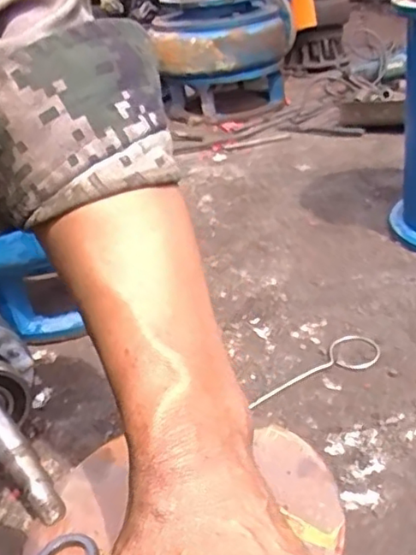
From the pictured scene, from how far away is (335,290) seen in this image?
0.779m

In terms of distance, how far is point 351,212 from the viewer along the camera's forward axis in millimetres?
984

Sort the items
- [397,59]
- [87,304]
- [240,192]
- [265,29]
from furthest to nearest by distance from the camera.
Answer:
[397,59] → [265,29] → [240,192] → [87,304]

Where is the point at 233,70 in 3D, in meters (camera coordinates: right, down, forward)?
(0.066, -0.493, 1.479)

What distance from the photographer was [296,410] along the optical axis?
598 mm

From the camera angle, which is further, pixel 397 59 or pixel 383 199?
pixel 397 59

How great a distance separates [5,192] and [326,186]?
0.871 m

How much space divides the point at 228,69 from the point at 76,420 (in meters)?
1.076

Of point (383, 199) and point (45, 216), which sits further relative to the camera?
point (383, 199)

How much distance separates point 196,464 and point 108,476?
0.285 metres

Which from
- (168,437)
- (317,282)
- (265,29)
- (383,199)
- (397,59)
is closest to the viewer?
(168,437)

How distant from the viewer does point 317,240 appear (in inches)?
36.46

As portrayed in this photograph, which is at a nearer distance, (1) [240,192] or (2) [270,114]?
(1) [240,192]

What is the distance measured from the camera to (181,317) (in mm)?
266

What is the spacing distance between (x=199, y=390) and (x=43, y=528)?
0.901ft

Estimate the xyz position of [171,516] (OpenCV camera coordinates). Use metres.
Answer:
(-0.014, 0.091, 0.221)

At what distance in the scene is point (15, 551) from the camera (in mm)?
484

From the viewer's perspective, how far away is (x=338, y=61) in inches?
73.30

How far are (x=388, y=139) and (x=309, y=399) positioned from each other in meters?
0.816

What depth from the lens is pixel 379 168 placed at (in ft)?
3.788

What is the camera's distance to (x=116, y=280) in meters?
0.264

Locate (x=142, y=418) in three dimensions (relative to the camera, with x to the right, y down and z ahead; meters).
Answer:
(-0.026, 0.058, 0.242)
